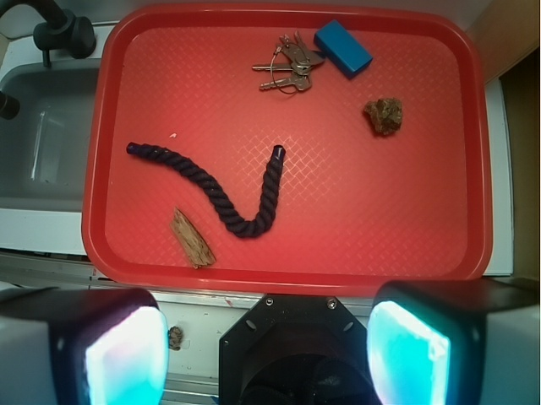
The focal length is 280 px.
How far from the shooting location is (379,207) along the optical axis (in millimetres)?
285

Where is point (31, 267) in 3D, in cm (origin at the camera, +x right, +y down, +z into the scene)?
(-26.7, 7.2, 31.1)

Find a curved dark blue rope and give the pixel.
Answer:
(221,201)

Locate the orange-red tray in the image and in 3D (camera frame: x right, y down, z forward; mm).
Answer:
[405,237], at (152, 32, 281)

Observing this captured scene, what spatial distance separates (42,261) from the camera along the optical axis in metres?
0.311

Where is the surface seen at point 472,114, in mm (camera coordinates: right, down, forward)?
(232, -100, 282)

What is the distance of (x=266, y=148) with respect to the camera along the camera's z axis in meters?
0.293

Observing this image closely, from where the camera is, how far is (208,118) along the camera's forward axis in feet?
0.978

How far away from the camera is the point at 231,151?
294mm

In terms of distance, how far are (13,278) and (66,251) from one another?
3.21 inches

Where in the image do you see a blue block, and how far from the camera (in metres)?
(344, 47), 0.289 metres

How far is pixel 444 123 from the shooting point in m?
0.291

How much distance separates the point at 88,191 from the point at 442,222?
369 millimetres

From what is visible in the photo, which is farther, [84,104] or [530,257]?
[84,104]

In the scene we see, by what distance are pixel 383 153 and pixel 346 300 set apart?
0.518ft

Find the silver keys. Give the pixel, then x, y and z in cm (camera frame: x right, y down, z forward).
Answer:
(288, 65), at (3.4, -15.4, 29.9)

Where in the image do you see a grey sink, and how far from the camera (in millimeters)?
(41,143), 325 millimeters

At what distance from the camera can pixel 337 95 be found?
0.296 meters

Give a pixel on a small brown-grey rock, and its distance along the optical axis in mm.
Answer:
[385, 115], 270 mm

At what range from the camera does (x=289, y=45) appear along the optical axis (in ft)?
0.986

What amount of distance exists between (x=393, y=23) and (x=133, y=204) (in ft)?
1.133
